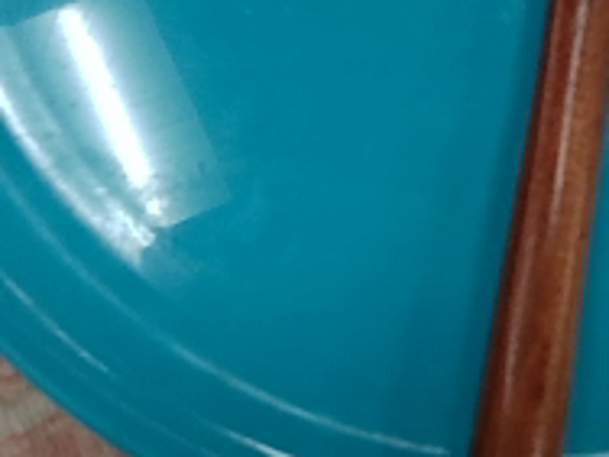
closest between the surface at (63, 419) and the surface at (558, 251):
The surface at (558, 251).
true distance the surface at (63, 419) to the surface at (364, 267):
4 cm.
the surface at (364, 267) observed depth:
12 cm.
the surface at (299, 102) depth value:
12 cm.
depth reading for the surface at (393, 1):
12 cm.
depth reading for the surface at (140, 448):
12 cm.
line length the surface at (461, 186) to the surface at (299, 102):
2 cm.
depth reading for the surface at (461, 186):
12 cm.
